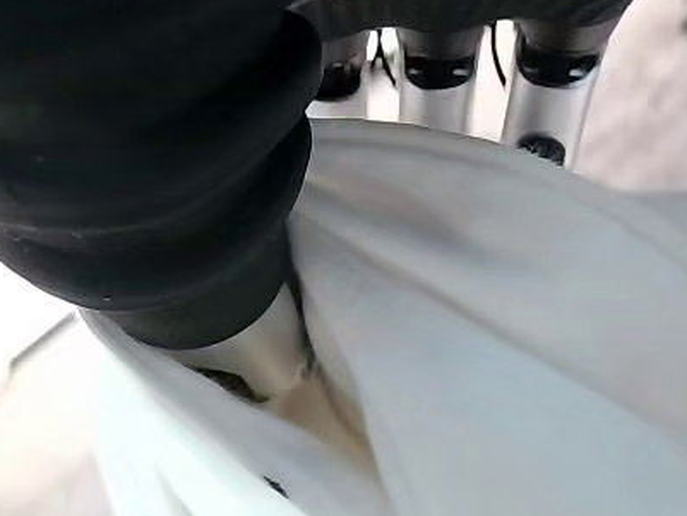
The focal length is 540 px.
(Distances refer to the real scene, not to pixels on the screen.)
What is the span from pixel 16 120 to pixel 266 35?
0.026 m

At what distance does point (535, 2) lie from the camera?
0.096 metres

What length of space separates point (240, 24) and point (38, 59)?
18 mm

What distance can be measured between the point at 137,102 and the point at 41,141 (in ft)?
0.035

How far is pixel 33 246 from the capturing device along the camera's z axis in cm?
7.6

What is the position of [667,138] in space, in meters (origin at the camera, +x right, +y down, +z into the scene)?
(0.422, -0.153, 0.716)

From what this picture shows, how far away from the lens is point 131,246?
0.073 m

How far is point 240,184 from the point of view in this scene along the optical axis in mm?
73

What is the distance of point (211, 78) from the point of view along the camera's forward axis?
0.181ft

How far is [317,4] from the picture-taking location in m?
0.085

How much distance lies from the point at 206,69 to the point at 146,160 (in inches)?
0.43

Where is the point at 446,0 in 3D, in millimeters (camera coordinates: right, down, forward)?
(17, -42, 96)

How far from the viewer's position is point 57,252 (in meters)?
0.075

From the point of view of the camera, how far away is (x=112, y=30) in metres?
0.044

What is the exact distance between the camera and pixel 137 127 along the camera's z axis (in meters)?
0.054

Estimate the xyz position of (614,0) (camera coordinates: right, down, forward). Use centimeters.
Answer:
(4.7, -4.4, 9.9)
